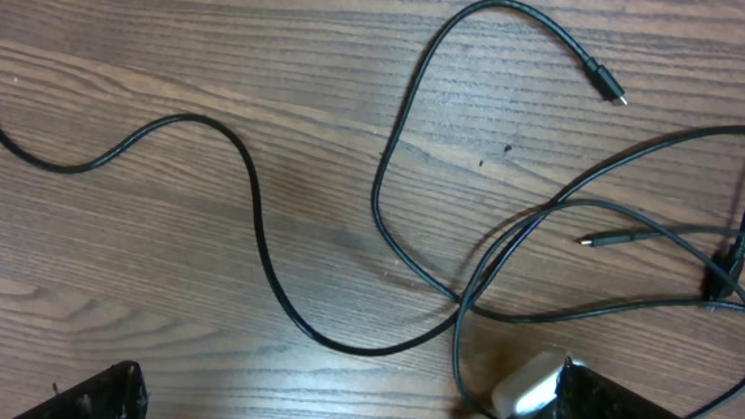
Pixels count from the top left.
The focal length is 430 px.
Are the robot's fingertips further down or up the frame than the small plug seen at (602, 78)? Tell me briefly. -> In the frame, the robot's fingertips appear further down.
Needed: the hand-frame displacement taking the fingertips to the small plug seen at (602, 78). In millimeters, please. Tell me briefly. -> Should be 150 mm to the right, 45 mm up and 201 mm forward.
